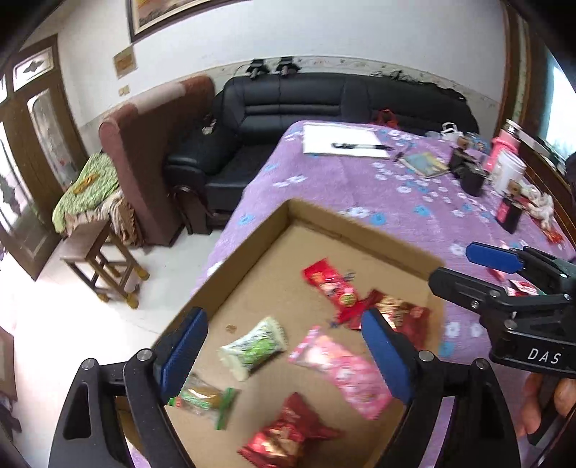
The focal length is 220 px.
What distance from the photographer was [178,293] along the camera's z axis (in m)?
1.12

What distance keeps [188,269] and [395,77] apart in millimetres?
1856

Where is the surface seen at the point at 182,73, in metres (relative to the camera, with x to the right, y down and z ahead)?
(-0.844, -1.442, 1.247)

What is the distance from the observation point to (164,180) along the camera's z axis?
1110 mm

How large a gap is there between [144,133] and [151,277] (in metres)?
0.85

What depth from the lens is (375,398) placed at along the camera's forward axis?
0.14 m

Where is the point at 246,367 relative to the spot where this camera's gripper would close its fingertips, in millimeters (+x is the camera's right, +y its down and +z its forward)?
(-31, 62, 29)

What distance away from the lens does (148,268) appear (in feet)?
4.06

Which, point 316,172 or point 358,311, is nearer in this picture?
point 358,311

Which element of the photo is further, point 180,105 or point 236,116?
point 236,116

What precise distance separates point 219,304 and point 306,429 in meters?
0.14

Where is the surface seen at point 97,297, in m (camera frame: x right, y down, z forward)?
(-1.296, 0.340, 1.096)

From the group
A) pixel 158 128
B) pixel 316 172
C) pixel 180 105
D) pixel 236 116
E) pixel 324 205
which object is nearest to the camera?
pixel 324 205

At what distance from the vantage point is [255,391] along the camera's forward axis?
0.16 m

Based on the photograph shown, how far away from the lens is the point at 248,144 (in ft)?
4.44

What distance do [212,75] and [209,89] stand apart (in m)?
0.17

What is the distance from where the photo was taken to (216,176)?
1105 millimetres

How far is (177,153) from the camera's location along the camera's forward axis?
1.05m

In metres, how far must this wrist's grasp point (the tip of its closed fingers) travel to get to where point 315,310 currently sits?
0.09

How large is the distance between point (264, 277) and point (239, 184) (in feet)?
2.99

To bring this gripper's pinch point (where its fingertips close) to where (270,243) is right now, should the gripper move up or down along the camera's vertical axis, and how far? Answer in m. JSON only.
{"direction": "up", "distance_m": 0.041}

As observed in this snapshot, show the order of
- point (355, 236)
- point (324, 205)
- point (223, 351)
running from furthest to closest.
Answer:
point (324, 205) → point (355, 236) → point (223, 351)

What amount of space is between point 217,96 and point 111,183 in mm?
1001

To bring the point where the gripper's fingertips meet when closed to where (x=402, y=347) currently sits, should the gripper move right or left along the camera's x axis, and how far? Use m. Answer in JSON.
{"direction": "right", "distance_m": 0.048}

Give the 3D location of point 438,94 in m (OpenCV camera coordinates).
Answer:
(1.036, -1.040, 0.940)

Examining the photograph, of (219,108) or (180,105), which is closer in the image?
(180,105)

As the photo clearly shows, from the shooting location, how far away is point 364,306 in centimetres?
19.6
